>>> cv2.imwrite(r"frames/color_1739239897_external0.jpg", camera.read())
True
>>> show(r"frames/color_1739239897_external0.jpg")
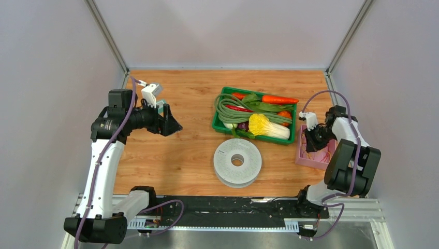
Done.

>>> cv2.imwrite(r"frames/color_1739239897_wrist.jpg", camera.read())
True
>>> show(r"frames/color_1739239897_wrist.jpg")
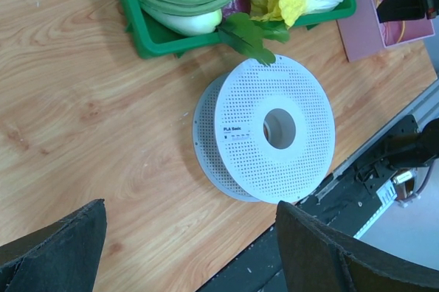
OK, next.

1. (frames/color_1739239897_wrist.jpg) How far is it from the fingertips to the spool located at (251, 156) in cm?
26.6
